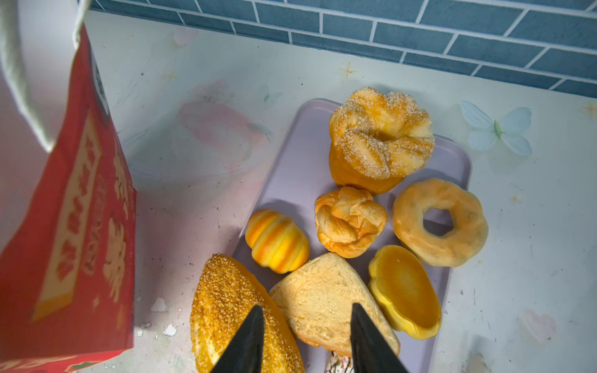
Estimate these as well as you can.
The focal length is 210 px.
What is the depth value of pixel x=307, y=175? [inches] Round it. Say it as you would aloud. thirteen inches
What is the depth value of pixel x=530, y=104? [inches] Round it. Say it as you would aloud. thirteen inches
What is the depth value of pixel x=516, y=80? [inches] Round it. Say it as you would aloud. fourteen inches
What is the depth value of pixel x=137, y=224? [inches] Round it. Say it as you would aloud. thirteen inches
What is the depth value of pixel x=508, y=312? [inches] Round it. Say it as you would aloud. ten inches
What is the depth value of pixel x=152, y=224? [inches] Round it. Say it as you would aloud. twelve inches
